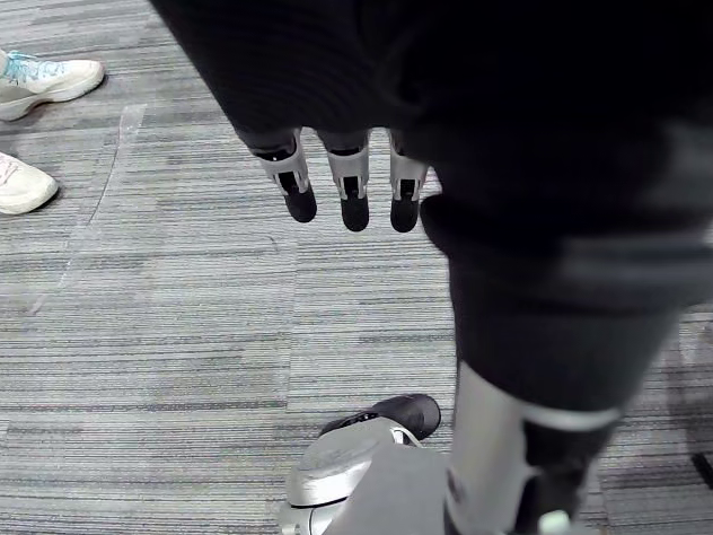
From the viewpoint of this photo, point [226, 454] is 52.3 cm away.
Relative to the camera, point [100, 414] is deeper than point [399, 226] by 37.4 cm.
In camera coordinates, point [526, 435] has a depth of 8.4 cm.
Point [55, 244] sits 68.1 cm from the camera.
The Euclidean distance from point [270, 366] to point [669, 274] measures 55.9 cm.
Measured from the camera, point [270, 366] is 56.0 cm away.
